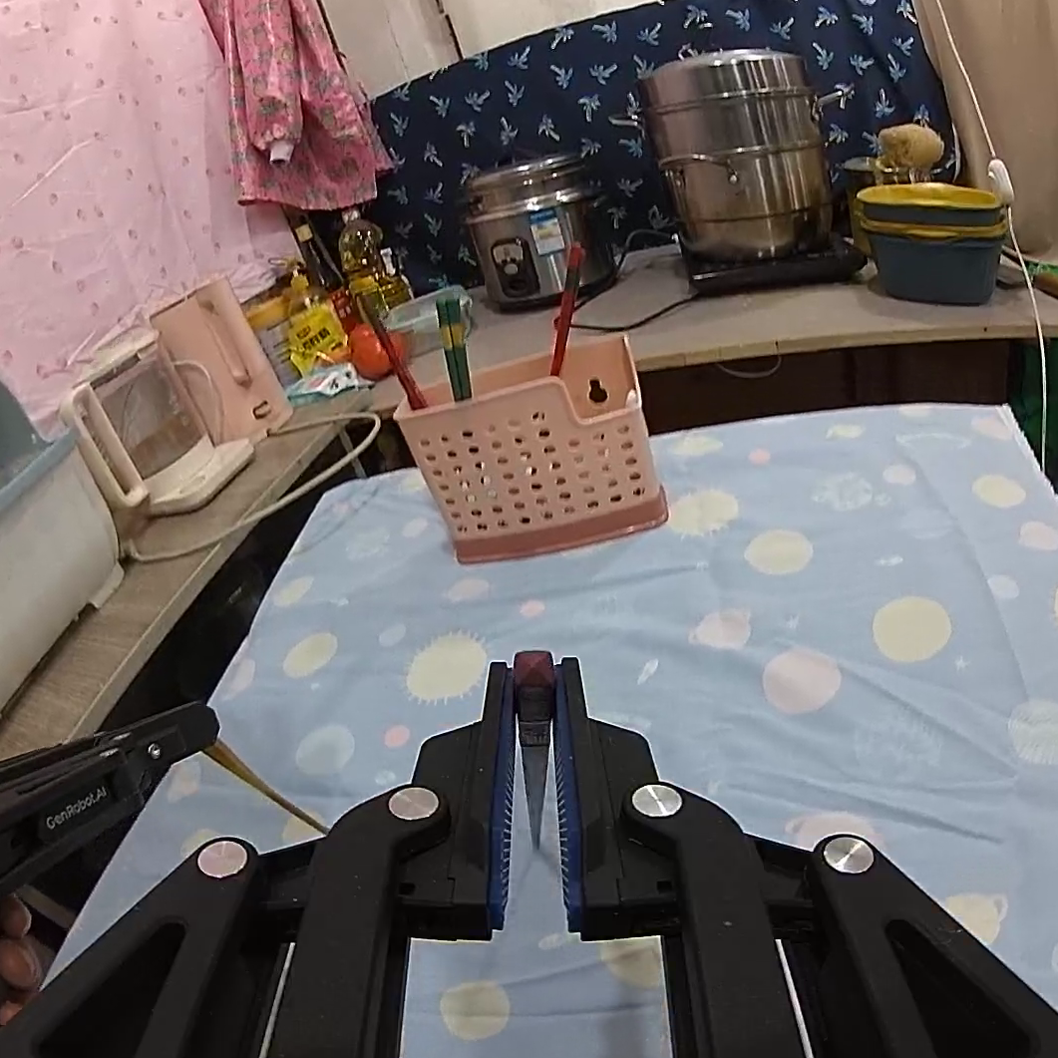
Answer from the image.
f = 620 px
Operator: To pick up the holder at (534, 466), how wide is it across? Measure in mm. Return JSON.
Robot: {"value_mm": 180}
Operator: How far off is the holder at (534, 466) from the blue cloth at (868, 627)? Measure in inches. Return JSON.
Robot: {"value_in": 10.6}
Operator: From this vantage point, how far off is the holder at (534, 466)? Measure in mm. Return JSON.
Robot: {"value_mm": 476}
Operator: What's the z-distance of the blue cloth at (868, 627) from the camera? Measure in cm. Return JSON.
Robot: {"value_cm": 34.5}
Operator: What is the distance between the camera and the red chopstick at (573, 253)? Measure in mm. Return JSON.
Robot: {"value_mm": 437}
